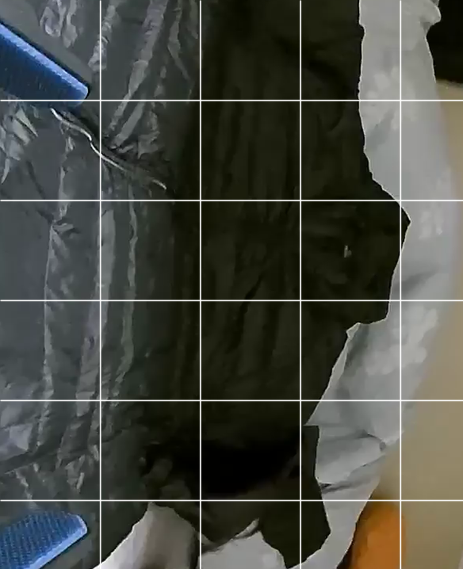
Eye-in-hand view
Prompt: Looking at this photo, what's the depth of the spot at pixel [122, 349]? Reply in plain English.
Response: Depth: 0.33 m.

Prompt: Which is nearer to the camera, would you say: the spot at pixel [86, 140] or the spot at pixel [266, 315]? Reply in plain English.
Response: the spot at pixel [86, 140]

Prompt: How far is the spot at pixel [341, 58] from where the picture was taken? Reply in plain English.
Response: Estimated at 0.55 m.

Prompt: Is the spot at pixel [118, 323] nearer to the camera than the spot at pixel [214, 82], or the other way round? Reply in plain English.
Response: The closer one is the spot at pixel [118, 323].

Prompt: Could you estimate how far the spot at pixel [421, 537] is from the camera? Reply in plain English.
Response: Roughly 1.08 m from the viewpoint.

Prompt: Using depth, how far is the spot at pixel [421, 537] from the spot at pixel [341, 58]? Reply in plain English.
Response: They're about 1.13 m apart.

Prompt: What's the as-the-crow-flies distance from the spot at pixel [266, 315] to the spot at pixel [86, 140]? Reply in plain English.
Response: Best guess: 0.33 m.

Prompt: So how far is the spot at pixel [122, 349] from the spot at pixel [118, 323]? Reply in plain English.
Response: Straight line: 0.02 m.

